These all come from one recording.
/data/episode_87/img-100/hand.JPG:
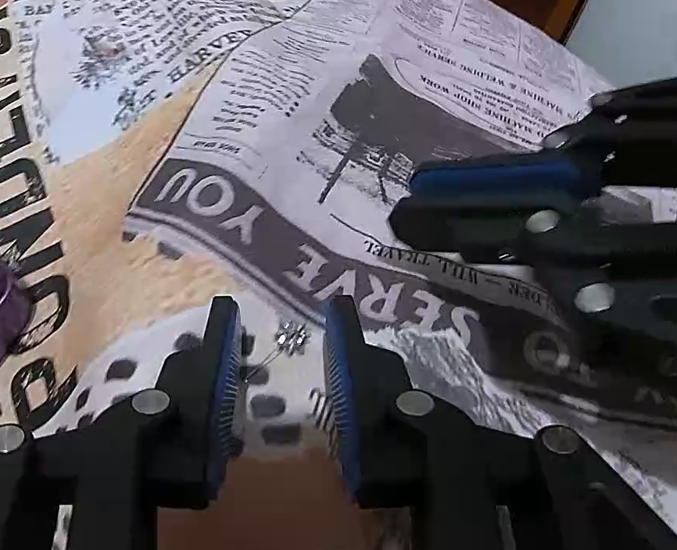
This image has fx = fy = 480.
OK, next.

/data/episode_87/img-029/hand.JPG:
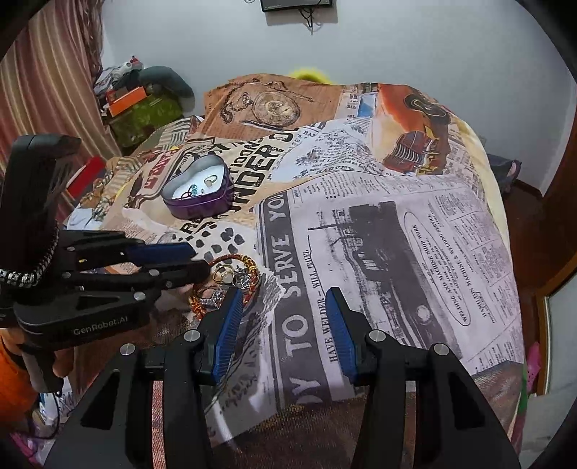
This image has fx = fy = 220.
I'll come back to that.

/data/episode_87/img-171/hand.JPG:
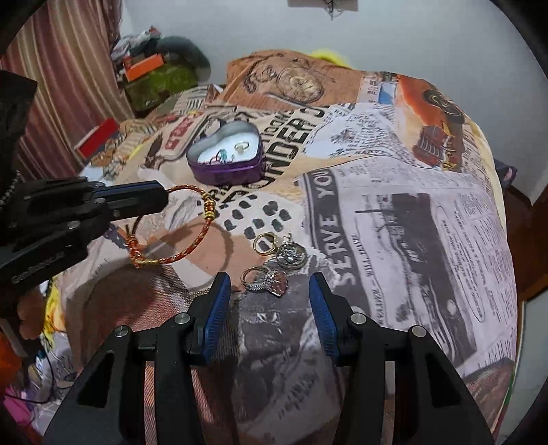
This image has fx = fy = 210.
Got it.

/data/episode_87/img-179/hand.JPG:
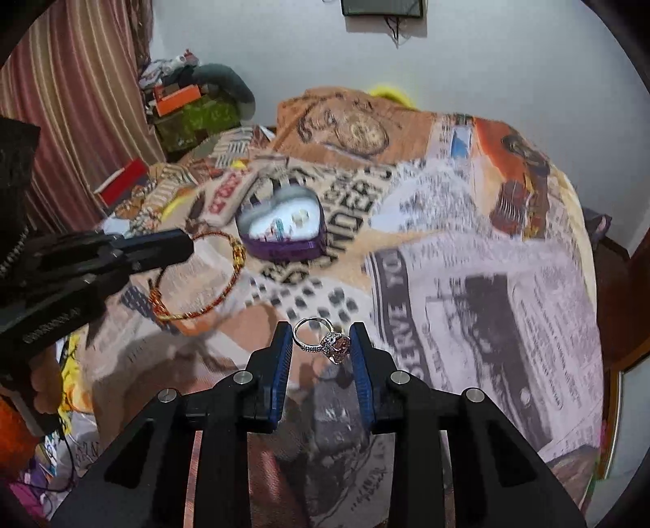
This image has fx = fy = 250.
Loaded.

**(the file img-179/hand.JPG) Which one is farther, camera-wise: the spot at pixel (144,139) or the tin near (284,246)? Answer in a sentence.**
As for the spot at pixel (144,139) and the tin near (284,246), the farther away is the spot at pixel (144,139).

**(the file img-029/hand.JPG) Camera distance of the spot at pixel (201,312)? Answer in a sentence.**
The distance between the camera and the spot at pixel (201,312) comes out to 14.7 centimeters.

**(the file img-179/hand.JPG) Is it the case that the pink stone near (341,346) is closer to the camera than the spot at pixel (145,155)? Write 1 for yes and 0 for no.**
1

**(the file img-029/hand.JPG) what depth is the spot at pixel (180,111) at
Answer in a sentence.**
From the lens, the spot at pixel (180,111) is about 147.9 centimeters away.

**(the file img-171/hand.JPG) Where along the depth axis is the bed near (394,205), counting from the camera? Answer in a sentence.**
By my estimate, the bed near (394,205) is 17.5 centimeters from the camera.

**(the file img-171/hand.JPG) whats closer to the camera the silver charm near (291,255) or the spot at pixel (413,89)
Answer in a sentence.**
For the silver charm near (291,255) versus the spot at pixel (413,89), closer to the camera is the silver charm near (291,255).

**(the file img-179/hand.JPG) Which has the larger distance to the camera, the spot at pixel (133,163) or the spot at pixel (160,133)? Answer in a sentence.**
Between the spot at pixel (133,163) and the spot at pixel (160,133), the object deeper in the scene is the spot at pixel (160,133).

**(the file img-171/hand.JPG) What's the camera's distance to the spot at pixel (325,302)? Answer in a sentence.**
Measured from the camera, the spot at pixel (325,302) is 8.9 centimeters away.

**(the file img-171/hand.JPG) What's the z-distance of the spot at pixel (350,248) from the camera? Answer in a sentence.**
In camera coordinates, the spot at pixel (350,248) has a depth of 14.8 centimeters.

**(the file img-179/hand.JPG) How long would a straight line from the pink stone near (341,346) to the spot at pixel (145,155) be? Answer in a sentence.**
The estimated distance from the spot at pixel (145,155) to the pink stone near (341,346) is 191.0 centimeters.

